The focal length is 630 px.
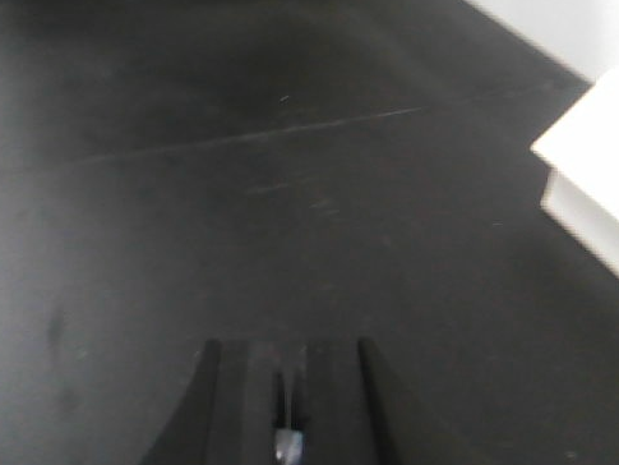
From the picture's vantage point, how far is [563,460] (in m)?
0.35

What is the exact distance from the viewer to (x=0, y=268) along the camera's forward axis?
1.270 ft

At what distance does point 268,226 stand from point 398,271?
0.318 feet

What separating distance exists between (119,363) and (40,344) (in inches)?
1.82

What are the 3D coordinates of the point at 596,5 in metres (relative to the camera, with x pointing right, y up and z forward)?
(0.301, 0.239, 0.674)

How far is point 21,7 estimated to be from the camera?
2.156ft

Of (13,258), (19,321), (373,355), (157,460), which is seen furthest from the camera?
(13,258)

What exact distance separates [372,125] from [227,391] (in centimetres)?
49.9

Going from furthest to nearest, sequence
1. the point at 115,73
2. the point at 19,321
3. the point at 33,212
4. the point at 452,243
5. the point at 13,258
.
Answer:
the point at 115,73, the point at 452,243, the point at 33,212, the point at 13,258, the point at 19,321

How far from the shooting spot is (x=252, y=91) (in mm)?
594

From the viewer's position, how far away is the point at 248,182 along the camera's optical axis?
0.49 metres

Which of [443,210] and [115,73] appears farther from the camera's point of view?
[115,73]

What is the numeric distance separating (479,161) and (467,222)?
3.57 inches

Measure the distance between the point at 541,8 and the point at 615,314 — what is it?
43.6 centimetres

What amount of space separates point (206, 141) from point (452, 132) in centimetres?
23.0

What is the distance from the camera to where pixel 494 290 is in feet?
1.44

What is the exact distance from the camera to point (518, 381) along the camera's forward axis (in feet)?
1.25

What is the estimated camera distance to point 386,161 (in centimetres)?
53.6

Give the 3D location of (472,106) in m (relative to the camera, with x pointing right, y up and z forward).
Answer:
(0.162, 0.125, 0.631)

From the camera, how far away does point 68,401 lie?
1.074 feet

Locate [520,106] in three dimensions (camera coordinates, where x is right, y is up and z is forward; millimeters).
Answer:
(213, 127, 645)

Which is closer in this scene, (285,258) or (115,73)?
(285,258)

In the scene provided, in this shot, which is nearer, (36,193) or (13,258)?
(13,258)
